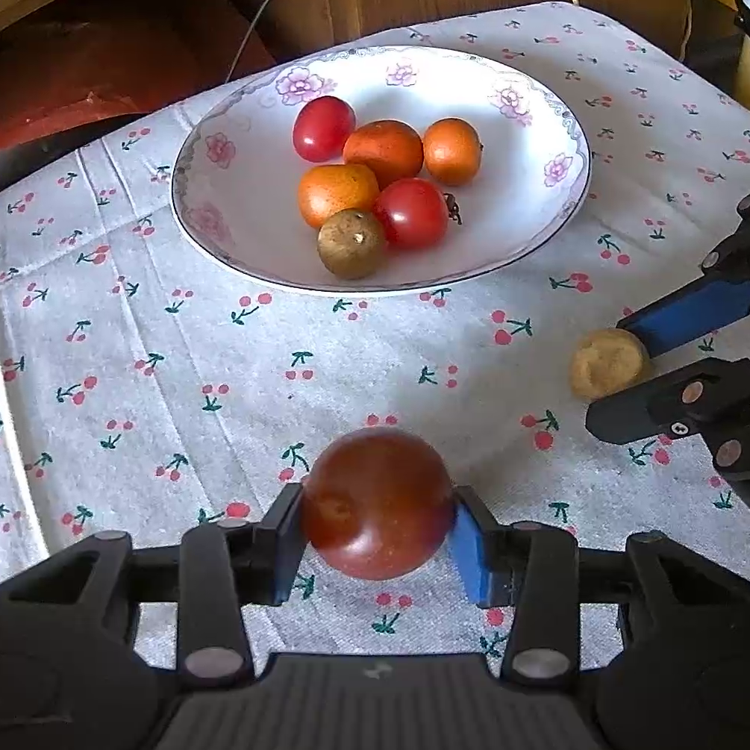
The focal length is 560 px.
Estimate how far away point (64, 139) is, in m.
0.29
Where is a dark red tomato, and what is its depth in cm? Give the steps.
Position in the image: (377, 502)
Endpoints: (377, 427), (377, 580)
Apparent span = 580 − 427 = 153 px
True span ≈ 4.0 cm
Depth = focal length × true span / apparent span = 560 × 4.0 / 153 = 14.6 cm
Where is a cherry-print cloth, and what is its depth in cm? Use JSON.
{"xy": [112, 336], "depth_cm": 21.8}
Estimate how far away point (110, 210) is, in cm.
26.4
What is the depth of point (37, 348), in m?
0.22
